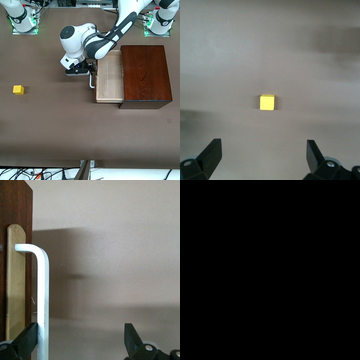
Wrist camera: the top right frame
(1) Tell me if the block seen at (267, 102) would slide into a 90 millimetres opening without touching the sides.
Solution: yes
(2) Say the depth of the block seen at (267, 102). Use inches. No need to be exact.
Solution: It's 20 inches away.
